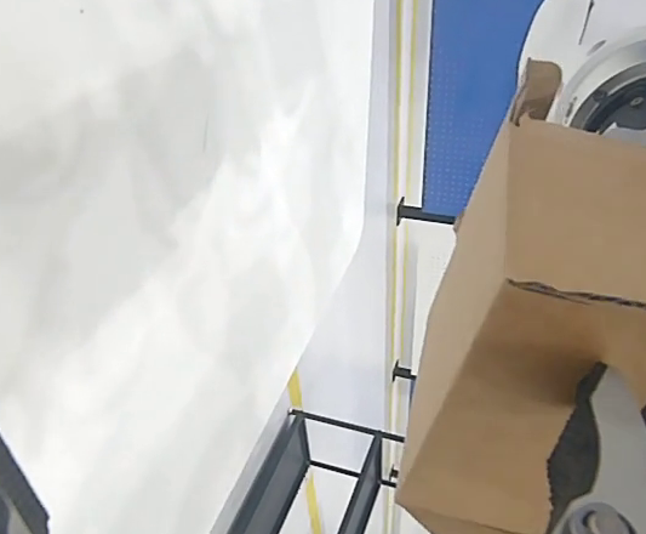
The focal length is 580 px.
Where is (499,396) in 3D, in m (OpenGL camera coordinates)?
(0.040, -0.029, -0.130)

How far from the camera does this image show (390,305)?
3869mm

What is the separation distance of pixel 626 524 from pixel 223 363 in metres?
0.358

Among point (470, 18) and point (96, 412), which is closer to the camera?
point (96, 412)

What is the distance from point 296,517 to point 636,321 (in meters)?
2.761

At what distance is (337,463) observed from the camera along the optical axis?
2886 mm

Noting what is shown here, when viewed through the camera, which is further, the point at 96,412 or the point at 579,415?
the point at 96,412

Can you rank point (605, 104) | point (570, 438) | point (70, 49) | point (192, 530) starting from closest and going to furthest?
point (570, 438)
point (70, 49)
point (605, 104)
point (192, 530)

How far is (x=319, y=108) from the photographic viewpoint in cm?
51.6

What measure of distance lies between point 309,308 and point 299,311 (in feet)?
0.102

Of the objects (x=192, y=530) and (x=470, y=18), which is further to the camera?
(x=470, y=18)

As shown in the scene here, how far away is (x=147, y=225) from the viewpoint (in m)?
0.298

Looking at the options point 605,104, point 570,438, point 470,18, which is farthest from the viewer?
point 470,18

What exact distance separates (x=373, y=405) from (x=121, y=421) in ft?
12.055

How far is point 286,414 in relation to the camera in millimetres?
2333

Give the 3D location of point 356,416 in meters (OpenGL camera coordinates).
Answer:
(0.206, -0.905, -3.467)

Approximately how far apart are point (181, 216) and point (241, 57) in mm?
108

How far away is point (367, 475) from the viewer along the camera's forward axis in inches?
82.27

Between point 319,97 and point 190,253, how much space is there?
22.4cm

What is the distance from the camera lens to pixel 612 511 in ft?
0.270

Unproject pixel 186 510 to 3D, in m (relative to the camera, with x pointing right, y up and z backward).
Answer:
(-0.099, -0.175, -0.398)

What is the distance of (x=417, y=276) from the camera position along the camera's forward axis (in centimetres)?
391.7

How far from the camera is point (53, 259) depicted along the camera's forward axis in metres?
0.236
